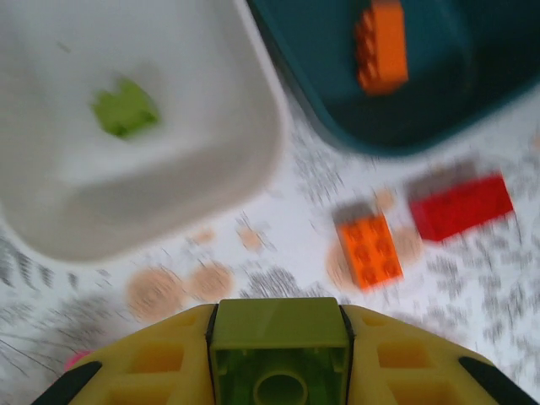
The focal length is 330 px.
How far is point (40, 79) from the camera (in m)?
0.227
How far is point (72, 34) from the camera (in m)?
0.230
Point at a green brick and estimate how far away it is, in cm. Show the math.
Pixel: (280, 352)
Edge pixels: (210, 351), (348, 351)
Size in the image = 348 - 210 = 138 px
Actual size ≈ 2.8 cm
Distance from the camera = focal length * actual size / size in the image = 330 * 2.8 / 138 = 6.7 cm
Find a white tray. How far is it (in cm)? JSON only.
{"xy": [89, 196], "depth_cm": 23.0}
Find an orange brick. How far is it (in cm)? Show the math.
Pixel: (366, 238)
Edge pixels: (360, 219), (379, 282)
Size in the image = sqrt((379 - 360)^2 + (282 - 219)^2) = 66 px
Actual size ≈ 4.6 cm
Distance from the camera = focal length * actual size / size in the image = 330 * 4.6 / 66 = 23.0 cm
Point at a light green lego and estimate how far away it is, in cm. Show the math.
Pixel: (124, 111)
Edge pixels: (100, 123), (148, 96)
Size in the image = sqrt((148 - 100)^2 + (123 - 96)^2) = 55 px
Actual size ≈ 3.3 cm
Distance from the camera = focal length * actual size / size in the image = 330 * 3.3 / 55 = 19.8 cm
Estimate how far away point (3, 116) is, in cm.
20.7
